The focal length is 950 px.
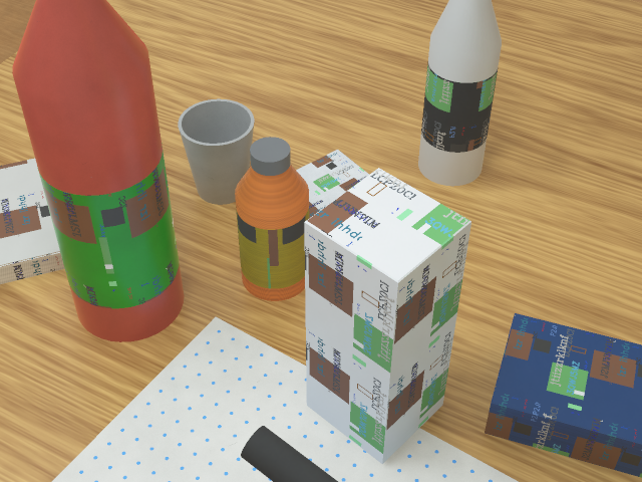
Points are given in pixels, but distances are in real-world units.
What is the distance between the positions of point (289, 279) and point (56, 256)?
199 millimetres

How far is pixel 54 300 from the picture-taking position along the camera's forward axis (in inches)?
30.57

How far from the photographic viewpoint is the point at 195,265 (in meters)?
0.806

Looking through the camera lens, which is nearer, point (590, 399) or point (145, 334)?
point (590, 399)

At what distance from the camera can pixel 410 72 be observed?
1010mm

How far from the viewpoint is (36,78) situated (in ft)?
1.913

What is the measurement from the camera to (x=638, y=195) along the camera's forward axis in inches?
34.29

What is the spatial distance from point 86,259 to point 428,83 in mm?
335

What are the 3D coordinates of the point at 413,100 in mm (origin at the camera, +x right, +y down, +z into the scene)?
(95, -144, 974)

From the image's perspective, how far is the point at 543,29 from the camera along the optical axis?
42.14 inches

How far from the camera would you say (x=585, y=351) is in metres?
0.691

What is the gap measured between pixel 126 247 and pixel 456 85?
31.4 centimetres

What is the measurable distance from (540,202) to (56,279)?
43.3 centimetres

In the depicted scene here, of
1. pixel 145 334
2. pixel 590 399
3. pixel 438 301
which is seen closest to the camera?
pixel 438 301

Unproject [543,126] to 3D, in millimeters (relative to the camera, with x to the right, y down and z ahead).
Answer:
(221, -114, 944)

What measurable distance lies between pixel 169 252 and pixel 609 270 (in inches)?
14.53

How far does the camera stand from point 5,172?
2.824 ft

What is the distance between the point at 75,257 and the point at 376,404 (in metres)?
0.244

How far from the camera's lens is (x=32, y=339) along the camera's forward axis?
29.40 inches

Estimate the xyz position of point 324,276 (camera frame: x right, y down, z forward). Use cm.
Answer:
(0.2, 2.2, 58.7)

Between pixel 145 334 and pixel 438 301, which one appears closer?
pixel 438 301

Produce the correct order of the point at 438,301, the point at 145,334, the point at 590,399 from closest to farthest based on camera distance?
the point at 438,301, the point at 590,399, the point at 145,334
